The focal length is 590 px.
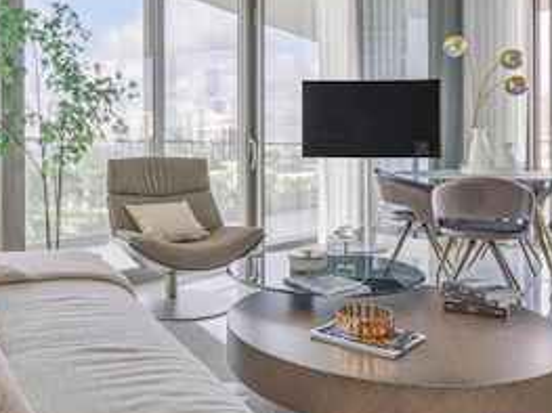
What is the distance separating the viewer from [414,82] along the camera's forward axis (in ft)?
13.9

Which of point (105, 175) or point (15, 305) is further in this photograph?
point (105, 175)

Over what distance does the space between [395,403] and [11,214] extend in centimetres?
231

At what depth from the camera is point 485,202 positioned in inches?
134

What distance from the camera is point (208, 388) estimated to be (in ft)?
4.00

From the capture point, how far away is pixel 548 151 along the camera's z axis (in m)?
5.63

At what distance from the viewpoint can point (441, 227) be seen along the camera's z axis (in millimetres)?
3716

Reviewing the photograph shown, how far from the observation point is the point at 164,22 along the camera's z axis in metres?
4.01

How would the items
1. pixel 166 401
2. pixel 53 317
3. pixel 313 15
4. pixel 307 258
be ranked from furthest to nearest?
pixel 313 15 > pixel 307 258 > pixel 53 317 > pixel 166 401

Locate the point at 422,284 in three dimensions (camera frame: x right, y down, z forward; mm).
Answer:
(584, 304, 2548)

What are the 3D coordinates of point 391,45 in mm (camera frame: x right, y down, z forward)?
(1054, -1535, 5580)

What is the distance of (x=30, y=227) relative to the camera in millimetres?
3278

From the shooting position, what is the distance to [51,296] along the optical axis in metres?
1.75

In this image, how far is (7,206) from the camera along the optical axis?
3092mm

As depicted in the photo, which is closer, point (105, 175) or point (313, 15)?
point (105, 175)

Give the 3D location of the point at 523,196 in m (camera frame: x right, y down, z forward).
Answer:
(1.32, -0.08, 3.40)

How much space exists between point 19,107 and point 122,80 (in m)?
0.81

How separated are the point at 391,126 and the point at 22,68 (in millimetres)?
2531

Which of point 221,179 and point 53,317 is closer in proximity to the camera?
point 53,317

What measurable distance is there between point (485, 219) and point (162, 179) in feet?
6.08

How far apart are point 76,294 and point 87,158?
1990mm

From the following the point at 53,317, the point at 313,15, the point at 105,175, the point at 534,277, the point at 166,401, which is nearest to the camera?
the point at 166,401

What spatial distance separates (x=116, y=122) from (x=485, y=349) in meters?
2.35
